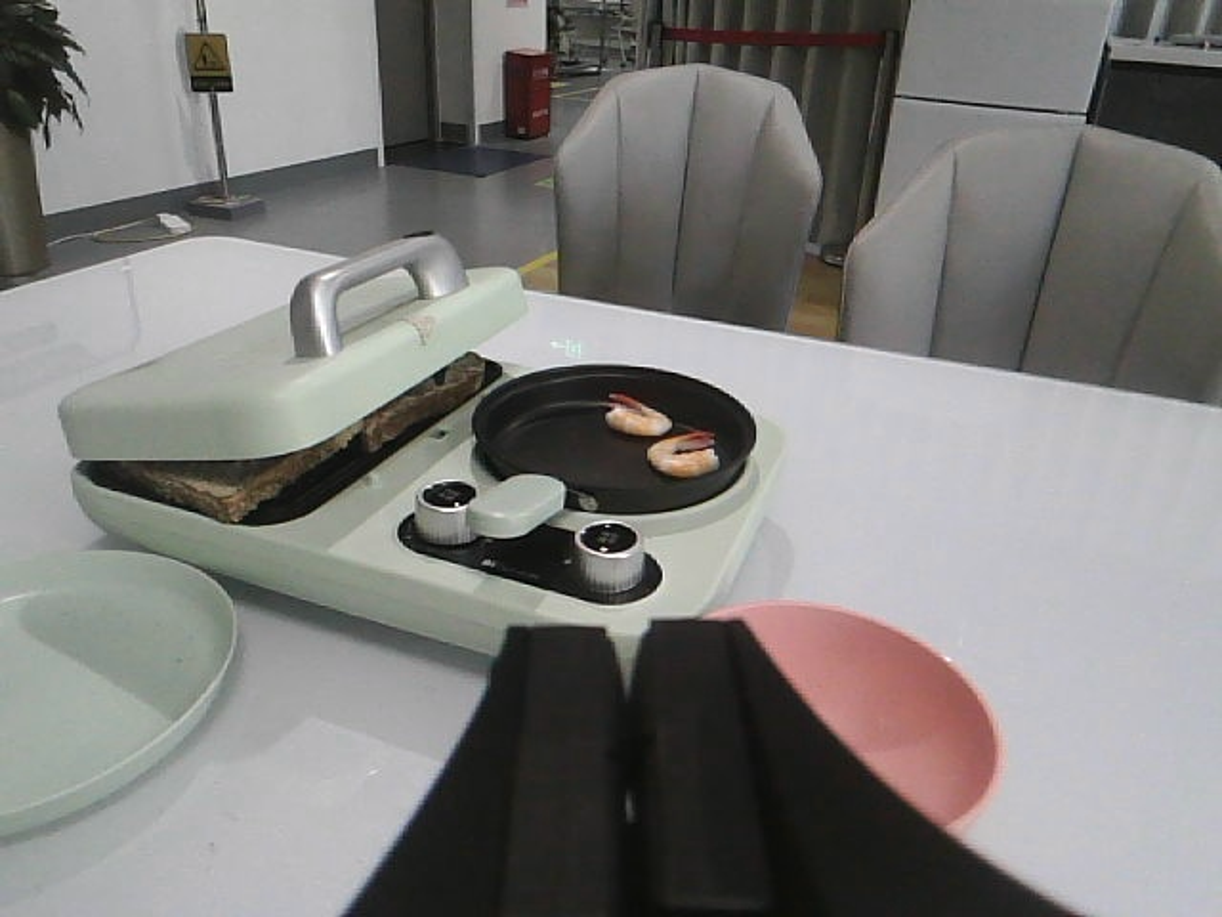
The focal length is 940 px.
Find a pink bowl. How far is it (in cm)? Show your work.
Position in the image: (888, 696)
Edge pixels: (784, 600), (990, 789)
Size in pixels = sqrt((990 - 784)^2 + (789 - 600)^2) = 280 px
True size ≈ 11.1 cm
Depth = focal length * true size / size in pixels = 940 * 11.1 / 280 = 37.3 cm
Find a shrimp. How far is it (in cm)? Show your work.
Position in the image: (680, 457)
Edge pixels: (651, 464), (712, 450)
Size in pixels = sqrt((712 - 651)^2 + (464 - 450)^2) = 63 px
True size ≈ 3.7 cm
Depth = focal length * true size / size in pixels = 940 * 3.7 / 63 = 55.2 cm
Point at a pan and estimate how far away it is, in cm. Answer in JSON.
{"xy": [541, 425], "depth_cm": 58.4}
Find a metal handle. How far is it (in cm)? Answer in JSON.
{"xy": [430, 258], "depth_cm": 54.4}
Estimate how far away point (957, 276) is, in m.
1.270
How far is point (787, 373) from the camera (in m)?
0.831
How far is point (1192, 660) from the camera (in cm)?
49.6
